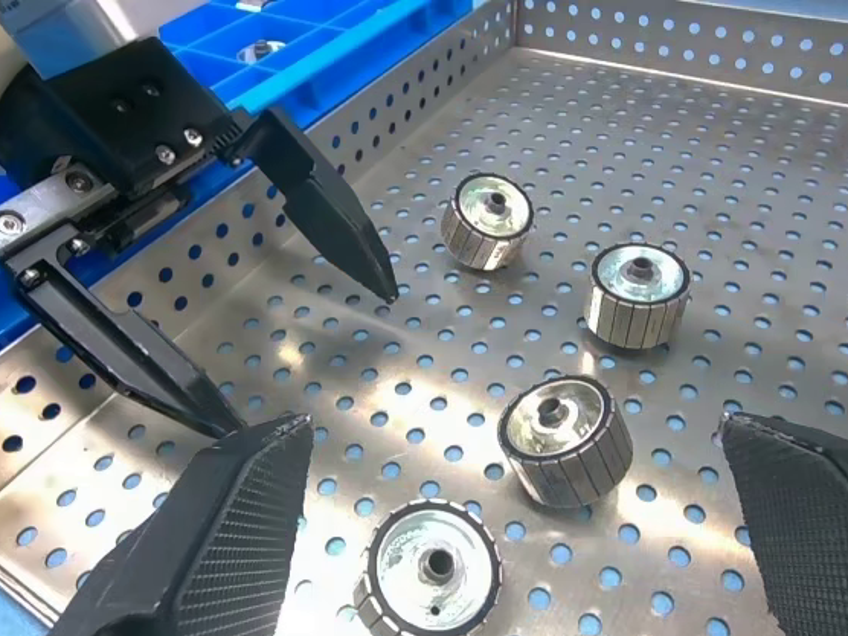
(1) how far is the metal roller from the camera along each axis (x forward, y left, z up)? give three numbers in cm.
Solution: (18.1, -3.5, -2.3)
